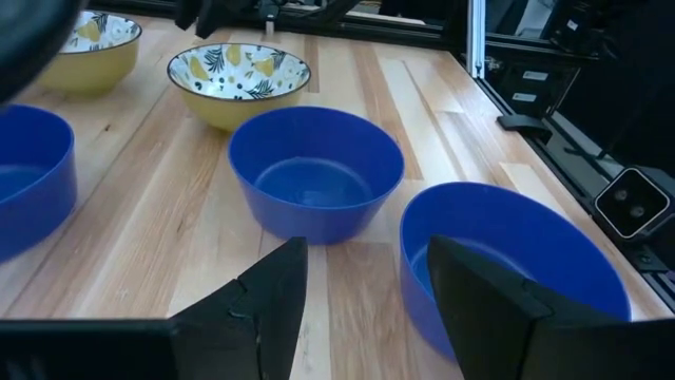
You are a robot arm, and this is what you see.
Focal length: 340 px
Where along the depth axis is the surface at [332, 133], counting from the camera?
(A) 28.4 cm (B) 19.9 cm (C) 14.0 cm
A
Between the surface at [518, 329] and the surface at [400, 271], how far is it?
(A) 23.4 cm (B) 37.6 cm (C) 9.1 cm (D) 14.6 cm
D
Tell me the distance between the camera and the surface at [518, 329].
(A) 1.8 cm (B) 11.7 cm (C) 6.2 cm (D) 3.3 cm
C
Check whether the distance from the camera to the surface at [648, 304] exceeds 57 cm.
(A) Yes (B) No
B
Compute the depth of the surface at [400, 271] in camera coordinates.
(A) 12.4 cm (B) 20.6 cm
B
